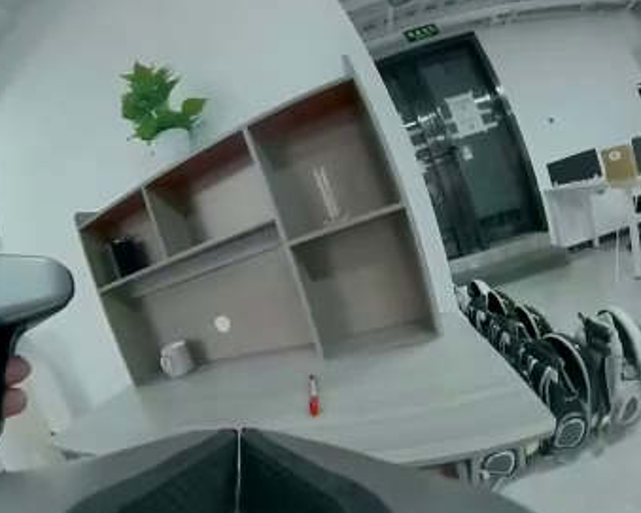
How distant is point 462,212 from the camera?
3299 mm

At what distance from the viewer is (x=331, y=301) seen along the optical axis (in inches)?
28.42

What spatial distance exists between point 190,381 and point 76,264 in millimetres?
705

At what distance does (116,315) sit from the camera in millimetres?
720

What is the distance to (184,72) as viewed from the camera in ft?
2.318

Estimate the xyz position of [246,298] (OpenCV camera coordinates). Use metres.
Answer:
(-0.201, 0.114, 0.758)

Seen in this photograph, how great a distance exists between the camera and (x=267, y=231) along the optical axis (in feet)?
2.356

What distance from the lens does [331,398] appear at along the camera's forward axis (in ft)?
1.466

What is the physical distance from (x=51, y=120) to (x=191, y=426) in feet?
4.246

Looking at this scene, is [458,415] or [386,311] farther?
[386,311]

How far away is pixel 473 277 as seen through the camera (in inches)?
124.77

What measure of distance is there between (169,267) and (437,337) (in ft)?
2.401

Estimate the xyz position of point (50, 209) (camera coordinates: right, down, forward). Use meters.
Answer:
(-1.091, -0.236, 0.843)

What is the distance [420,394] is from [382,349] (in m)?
0.192

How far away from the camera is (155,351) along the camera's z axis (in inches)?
31.78

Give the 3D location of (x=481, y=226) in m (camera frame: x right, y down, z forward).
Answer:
(1.873, -0.370, 3.281)

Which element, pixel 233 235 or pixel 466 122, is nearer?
pixel 233 235

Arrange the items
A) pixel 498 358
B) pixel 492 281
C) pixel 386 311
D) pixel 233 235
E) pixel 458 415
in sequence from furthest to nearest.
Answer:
pixel 492 281 > pixel 386 311 > pixel 233 235 > pixel 498 358 > pixel 458 415

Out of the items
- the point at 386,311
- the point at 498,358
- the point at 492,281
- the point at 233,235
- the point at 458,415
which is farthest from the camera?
the point at 492,281

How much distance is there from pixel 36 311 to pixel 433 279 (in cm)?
71.8

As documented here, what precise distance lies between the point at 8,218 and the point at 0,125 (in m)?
0.535

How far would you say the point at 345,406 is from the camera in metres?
0.415
